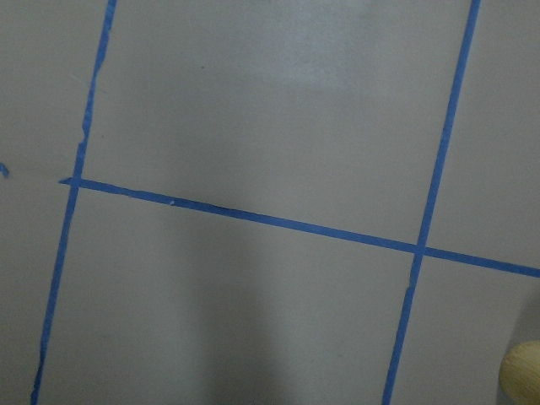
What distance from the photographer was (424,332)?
0.45 meters

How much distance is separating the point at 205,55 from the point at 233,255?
22.8 centimetres

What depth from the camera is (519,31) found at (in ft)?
1.42

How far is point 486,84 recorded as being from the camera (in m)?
0.43

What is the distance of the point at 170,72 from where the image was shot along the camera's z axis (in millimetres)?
439

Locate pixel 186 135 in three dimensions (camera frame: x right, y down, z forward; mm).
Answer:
(-96, -74, 441)

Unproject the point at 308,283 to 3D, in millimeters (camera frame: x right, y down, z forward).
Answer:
(43, 94, 446)

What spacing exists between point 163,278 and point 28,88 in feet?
0.87

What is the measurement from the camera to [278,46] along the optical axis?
43.6 cm

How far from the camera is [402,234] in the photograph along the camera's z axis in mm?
442

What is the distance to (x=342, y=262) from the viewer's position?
17.51 inches

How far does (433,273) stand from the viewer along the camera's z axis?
0.44 m

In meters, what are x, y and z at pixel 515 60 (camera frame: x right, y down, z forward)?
(0.272, -0.157, 0.433)

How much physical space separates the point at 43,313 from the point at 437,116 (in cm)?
50.3

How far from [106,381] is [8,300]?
148 mm

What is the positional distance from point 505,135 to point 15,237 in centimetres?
56.9

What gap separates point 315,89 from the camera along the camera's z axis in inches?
17.15

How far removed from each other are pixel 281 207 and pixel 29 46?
33.9cm
